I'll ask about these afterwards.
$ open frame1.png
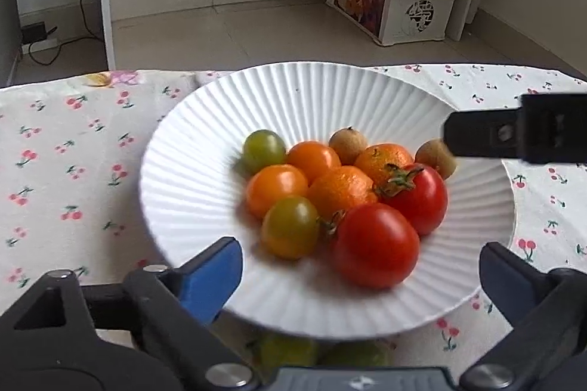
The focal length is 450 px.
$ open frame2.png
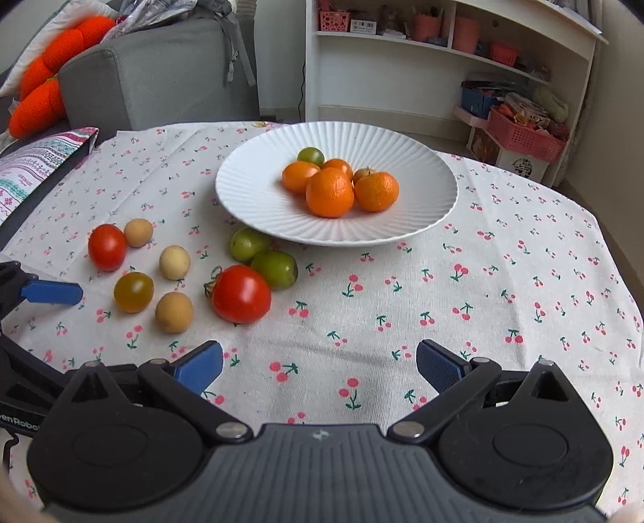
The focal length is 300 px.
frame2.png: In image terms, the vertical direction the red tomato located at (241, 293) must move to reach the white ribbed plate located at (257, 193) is up.
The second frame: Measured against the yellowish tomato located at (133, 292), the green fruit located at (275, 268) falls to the right in the image.
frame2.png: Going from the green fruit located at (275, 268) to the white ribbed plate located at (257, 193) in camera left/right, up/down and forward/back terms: 0.9 in left, 2.6 in up and 2.0 in forward.
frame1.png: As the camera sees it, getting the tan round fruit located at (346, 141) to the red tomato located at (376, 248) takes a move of 0.6 in right, 1.9 in down and 3.2 in back.
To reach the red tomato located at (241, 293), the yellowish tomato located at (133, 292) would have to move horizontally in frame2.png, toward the right.
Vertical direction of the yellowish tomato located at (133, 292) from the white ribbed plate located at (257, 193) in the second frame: down
